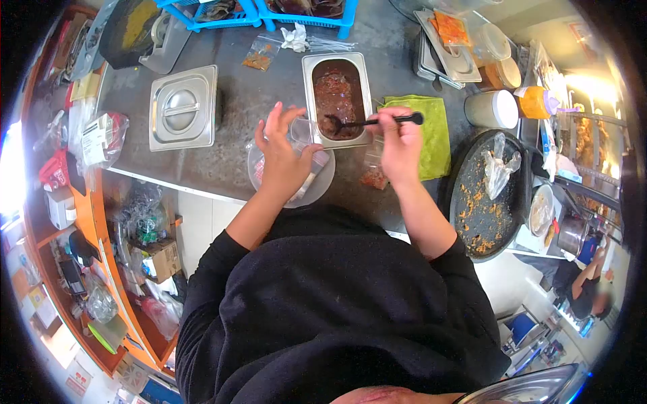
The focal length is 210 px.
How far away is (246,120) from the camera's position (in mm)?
423

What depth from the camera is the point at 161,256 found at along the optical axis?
106.3cm

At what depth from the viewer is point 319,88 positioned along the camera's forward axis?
1.291 feet

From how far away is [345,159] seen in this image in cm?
45.5

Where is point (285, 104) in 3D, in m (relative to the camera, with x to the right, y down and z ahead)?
(-0.073, -0.210, 0.416)

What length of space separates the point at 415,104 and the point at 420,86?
0.214ft

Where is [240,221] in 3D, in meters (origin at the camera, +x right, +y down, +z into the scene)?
(-0.130, 0.035, 0.327)

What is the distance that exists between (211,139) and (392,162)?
1.054ft

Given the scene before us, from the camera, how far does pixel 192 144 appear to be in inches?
13.67

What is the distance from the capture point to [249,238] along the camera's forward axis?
0.312m

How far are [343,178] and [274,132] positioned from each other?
234 millimetres

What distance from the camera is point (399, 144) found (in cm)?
27.4

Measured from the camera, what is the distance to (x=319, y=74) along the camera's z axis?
0.384m

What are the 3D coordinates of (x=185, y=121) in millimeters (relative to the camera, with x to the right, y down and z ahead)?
(-270, -160, 335)

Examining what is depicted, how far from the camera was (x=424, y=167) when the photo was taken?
443 mm
